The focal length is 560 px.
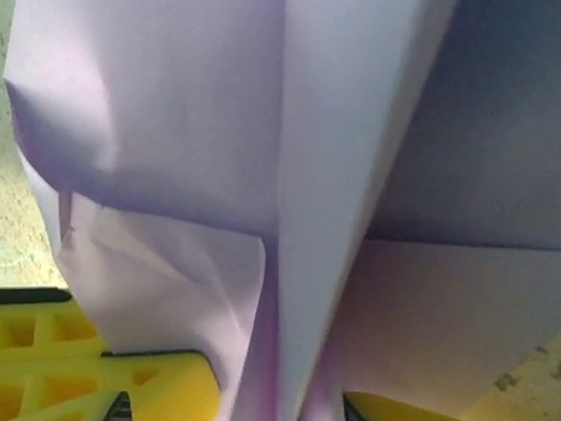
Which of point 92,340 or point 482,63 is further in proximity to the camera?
point 92,340

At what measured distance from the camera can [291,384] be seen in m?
0.102

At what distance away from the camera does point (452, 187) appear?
0.086 meters

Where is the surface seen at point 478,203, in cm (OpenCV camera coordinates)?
(2.8, -0.1, 8.3)

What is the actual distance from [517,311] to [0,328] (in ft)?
0.324

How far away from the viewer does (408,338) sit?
9.8 cm

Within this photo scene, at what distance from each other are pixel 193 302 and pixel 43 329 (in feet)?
0.114

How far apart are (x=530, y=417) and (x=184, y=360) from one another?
0.061 metres

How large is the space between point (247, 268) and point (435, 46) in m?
0.050

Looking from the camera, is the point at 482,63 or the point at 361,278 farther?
the point at 361,278

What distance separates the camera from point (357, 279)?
0.341 feet

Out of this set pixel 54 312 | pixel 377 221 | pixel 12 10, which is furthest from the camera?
pixel 12 10

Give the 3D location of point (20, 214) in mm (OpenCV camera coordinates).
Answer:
(-131, 2, 267)

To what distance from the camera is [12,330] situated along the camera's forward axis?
11.6cm

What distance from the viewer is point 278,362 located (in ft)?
0.346

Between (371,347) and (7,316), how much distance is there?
0.077m

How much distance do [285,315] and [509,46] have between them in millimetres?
56

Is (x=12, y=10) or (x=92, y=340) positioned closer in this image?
(x=92, y=340)

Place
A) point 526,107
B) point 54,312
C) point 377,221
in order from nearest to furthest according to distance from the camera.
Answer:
point 526,107, point 377,221, point 54,312

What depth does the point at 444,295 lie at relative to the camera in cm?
9.1

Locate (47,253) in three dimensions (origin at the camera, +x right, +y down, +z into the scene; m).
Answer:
(-0.108, 0.020, 0.247)

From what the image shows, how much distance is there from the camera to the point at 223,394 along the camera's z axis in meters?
0.117

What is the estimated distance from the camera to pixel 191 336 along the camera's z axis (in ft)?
0.365
